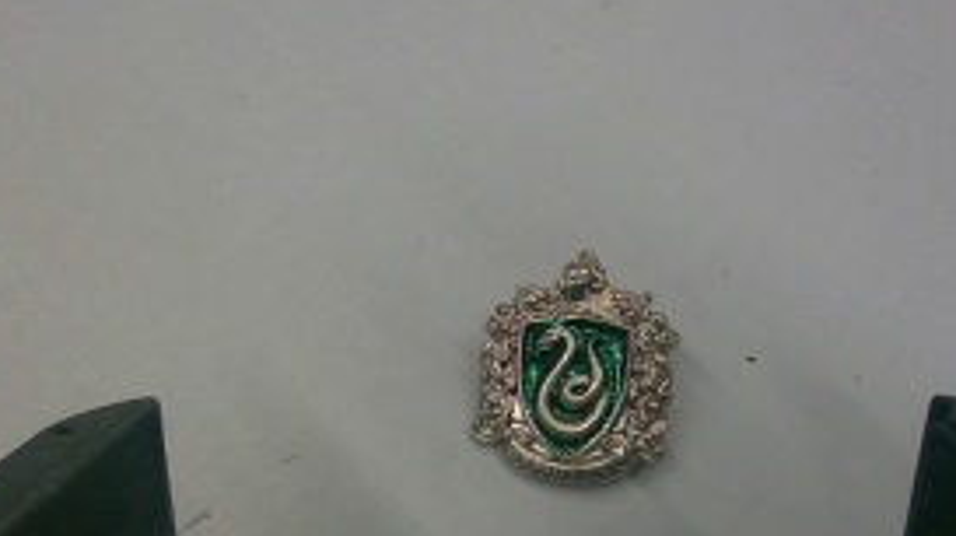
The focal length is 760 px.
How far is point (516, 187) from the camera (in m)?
0.16
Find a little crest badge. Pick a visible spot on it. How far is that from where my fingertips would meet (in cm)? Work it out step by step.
Where the fingertips would meet: pixel (531, 418), depth ≈ 11.2 cm
Little crest badge: pixel (579, 376), depth ≈ 12.8 cm
Forward = object depth - fingertip depth = 12.8 - 11.2 = 1.6 cm
Right of the fingertips ≈ 0.9 cm
Down from the fingertips ≈ -0.6 cm
Total distance = sqrt(forward^2 + right^2 + down^2) = sqrt(1.6^2 + 0.9^2 + (-0.6)^2) = 1.9 cm
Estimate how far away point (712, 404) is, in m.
0.14
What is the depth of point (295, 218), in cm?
15.9
